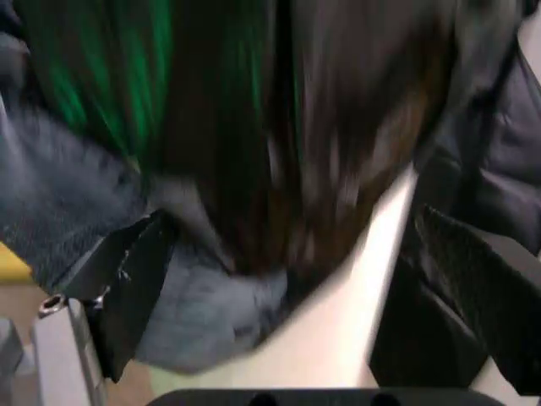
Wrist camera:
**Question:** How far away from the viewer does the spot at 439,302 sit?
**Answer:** 30.2 cm

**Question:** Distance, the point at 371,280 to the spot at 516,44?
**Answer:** 26.0 cm

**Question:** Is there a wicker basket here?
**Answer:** No, there is no wicker basket in view.

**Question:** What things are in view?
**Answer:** A dark shiny item with a green patch, blue-grey fabric, black gripper fingers, a pale surface and a bit of something yellow.

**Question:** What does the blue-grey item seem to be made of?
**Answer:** Fabric, possibly denim

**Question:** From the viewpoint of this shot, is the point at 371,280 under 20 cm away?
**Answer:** nope

